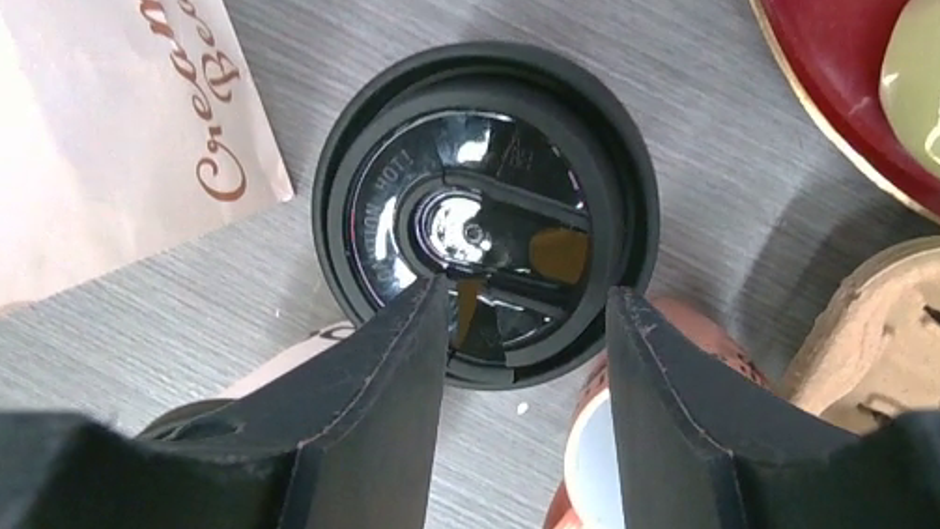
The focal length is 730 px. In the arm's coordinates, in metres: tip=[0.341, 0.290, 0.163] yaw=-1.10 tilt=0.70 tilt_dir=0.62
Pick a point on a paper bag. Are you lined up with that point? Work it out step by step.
Paper bag: pixel (105, 137)
Where the gripper would land if lowered vertically: (544, 261)
Gap right in the image: about -0.124 m
Gap up in the image: about 0.030 m
Image right, in the arm's axes = (cos(yaw), sin(yaw)) = (cos(-1.10), sin(-1.10)) = (0.454, -0.891)
Image up, in the arm's axes = (-sin(yaw), cos(yaw)) = (0.891, 0.454)
Move = gap right * image right + gap up * image up = -0.124 * (0.454, -0.891) + 0.030 * (0.891, 0.454) = (-0.030, 0.124) m
Goal = tip + move = (0.341, 0.290) + (-0.030, 0.124) = (0.311, 0.414) m
Length of the move = sqrt((-0.030)^2 + 0.124^2) = 0.128 m
Lined up (within 0.02 m)? 0.128 >= 0.02, so no
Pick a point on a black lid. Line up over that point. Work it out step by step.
Black lid: pixel (483, 165)
Where the gripper would land if lowered vertically: (544, 261)
Gap right in the image: about -0.016 m
Gap up in the image: about 0.024 m
Image right, in the arm's axes = (cos(yaw), sin(yaw)) = (cos(-1.10), sin(-1.10)) = (0.454, -0.891)
Image up, in the arm's axes = (-sin(yaw), cos(yaw)) = (0.891, 0.454)
Move = gap right * image right + gap up * image up = -0.016 * (0.454, -0.891) + 0.024 * (0.891, 0.454) = (0.014, 0.025) m
Goal = tip + move = (0.341, 0.290) + (0.014, 0.025) = (0.355, 0.315) m
Length of the move = sqrt(0.014^2 + 0.025^2) = 0.029 m
Lined up already (within 0.02 m)? 0.029 >= 0.02, so no
